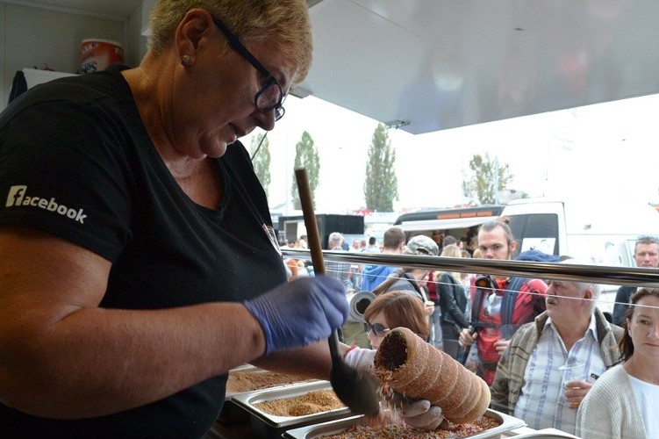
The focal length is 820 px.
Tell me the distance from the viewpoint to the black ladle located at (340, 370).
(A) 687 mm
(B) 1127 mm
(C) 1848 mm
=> B
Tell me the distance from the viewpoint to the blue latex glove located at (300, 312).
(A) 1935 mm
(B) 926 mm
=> B
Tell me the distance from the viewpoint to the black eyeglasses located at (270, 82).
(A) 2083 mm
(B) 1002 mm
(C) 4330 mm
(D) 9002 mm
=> B
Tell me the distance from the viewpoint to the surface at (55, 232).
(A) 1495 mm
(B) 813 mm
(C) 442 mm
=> B
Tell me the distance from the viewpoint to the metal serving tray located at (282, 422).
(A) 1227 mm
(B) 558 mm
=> A
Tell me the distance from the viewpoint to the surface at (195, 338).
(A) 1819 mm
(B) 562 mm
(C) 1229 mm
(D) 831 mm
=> D
